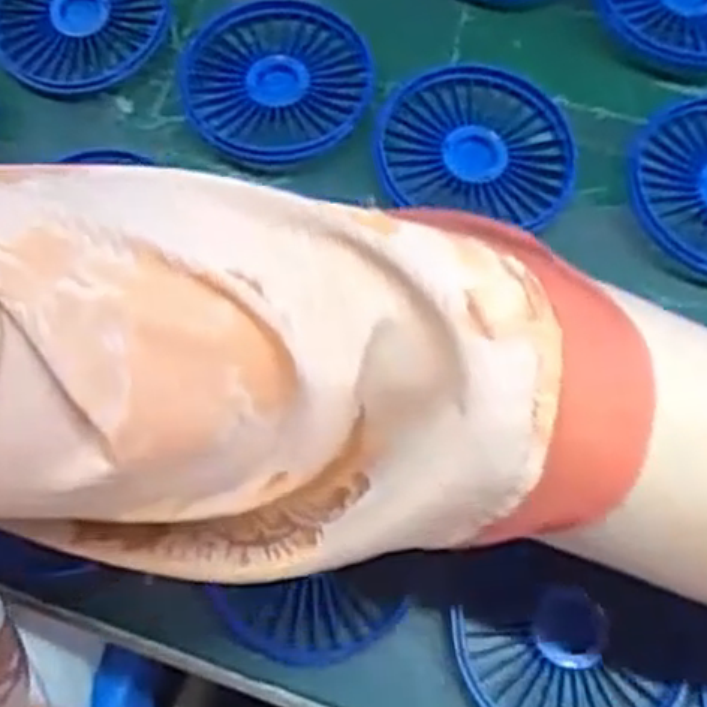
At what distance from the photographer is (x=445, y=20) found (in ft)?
1.54

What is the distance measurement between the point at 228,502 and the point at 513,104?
0.947 feet

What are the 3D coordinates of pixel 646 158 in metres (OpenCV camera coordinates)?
(0.127, -0.085, 0.438)

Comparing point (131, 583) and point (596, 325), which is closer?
point (596, 325)

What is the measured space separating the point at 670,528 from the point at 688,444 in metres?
0.02

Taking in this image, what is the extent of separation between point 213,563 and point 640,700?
203 millimetres

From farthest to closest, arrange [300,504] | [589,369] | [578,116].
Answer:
[578,116] > [300,504] > [589,369]

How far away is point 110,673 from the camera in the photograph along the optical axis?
0.53 metres

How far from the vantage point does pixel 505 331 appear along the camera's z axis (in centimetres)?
22.7

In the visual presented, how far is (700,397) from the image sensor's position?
9.68 inches

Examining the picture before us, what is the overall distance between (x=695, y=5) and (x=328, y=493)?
0.33m

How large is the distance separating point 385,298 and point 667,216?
247 mm

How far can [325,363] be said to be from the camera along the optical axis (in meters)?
0.22

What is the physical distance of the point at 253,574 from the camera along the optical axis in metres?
0.25

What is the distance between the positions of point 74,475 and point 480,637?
0.752 feet

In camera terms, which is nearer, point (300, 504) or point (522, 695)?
point (300, 504)

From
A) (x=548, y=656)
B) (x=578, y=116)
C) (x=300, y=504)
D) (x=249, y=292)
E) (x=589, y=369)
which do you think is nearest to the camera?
(x=249, y=292)

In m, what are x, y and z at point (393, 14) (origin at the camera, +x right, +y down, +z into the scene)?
(0.019, -0.162, 0.469)

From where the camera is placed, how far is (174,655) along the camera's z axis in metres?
0.40

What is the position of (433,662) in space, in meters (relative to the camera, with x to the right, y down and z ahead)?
(0.030, 0.117, 0.392)

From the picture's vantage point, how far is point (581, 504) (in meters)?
0.24

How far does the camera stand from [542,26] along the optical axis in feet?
1.53

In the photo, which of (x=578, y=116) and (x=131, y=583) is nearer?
(x=131, y=583)
